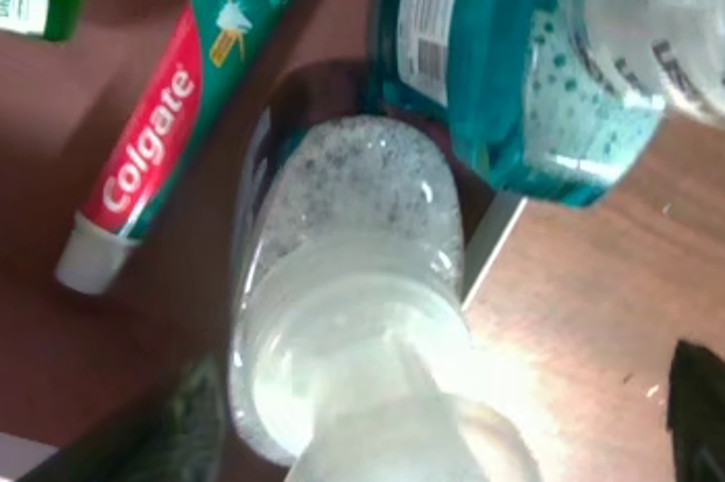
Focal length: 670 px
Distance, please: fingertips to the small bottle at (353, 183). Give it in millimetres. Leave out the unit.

56

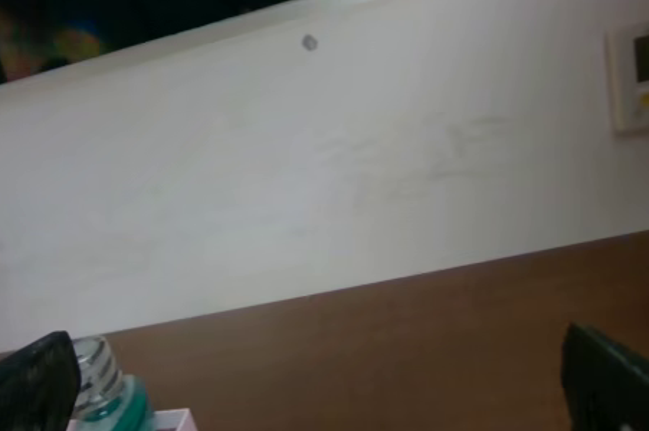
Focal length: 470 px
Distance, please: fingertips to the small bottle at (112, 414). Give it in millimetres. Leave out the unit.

230

